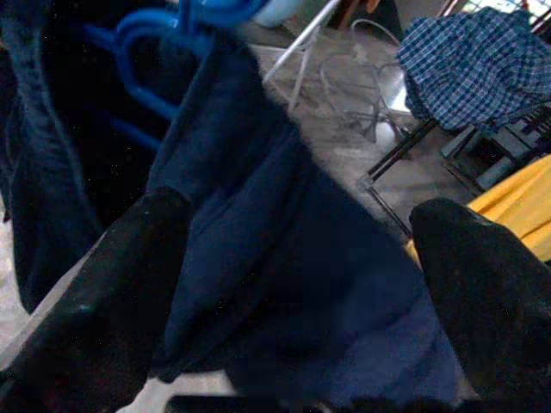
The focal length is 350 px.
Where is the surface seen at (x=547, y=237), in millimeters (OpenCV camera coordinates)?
(510, 64, 650)

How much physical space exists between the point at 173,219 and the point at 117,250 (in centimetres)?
1.9

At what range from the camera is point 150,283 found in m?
0.072

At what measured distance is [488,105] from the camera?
75.0 cm

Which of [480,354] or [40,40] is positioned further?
[40,40]

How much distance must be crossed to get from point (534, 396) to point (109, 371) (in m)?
0.072

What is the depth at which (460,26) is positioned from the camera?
705 mm

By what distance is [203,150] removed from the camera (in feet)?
0.413

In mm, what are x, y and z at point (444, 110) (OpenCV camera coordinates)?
(379, -205, 778)

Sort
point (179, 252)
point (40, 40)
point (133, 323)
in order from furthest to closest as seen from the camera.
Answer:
point (40, 40) → point (179, 252) → point (133, 323)

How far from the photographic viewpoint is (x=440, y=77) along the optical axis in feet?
2.434

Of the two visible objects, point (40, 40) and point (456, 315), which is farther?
point (40, 40)

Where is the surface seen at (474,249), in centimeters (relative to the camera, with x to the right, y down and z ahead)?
(4.3, 1.0, 7.5)

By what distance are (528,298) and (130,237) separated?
74mm

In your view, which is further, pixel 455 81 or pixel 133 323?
pixel 455 81

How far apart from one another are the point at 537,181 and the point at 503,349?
678 mm

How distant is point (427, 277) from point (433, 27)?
78.0 cm

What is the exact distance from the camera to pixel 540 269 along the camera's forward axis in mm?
65

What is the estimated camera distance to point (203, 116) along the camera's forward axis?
4.90 inches

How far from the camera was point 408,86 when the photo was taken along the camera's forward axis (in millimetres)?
806

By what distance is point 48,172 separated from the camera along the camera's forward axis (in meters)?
0.183

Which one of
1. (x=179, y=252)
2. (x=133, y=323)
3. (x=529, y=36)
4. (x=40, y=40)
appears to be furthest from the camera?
(x=529, y=36)

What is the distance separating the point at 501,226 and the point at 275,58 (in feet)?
3.399
